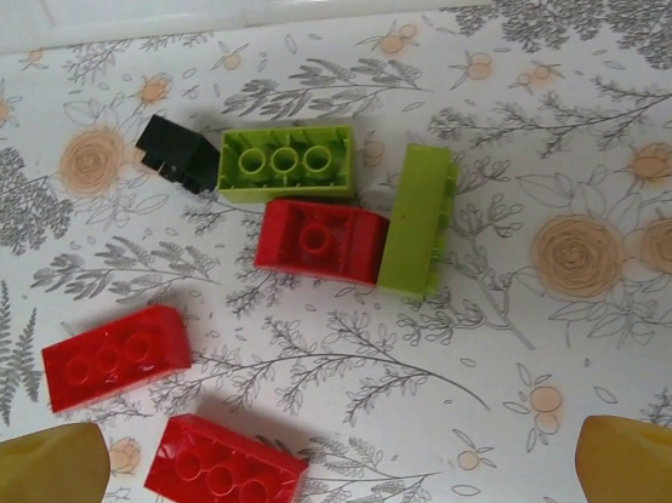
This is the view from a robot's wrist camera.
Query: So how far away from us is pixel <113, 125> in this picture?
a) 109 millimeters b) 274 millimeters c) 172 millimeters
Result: b
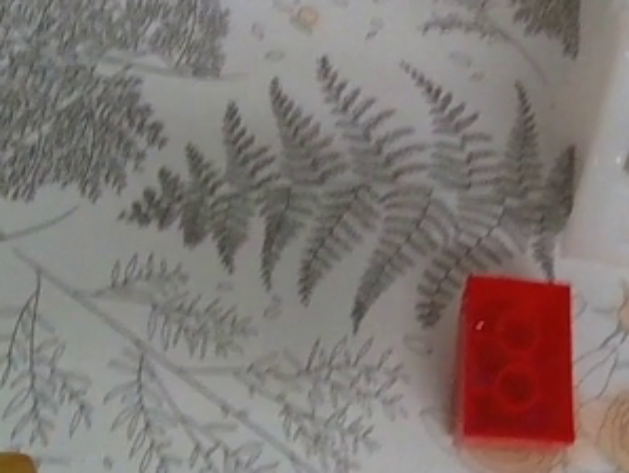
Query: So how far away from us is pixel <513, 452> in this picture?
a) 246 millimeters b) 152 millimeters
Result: a
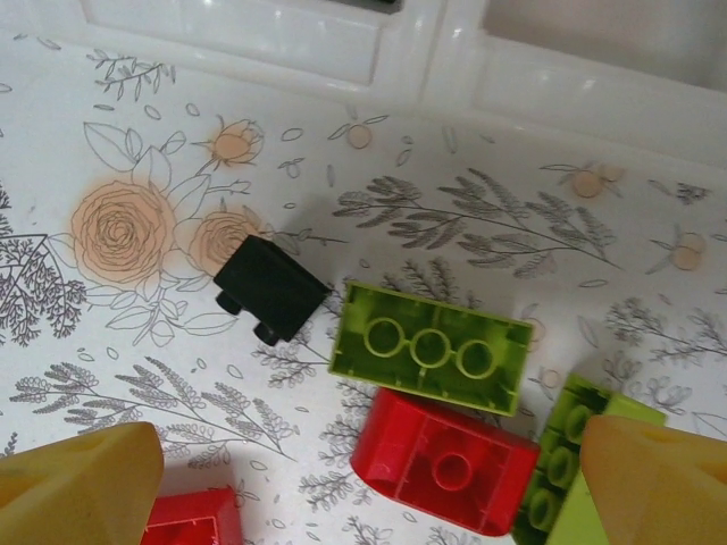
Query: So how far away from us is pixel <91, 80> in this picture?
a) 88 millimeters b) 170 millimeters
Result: b
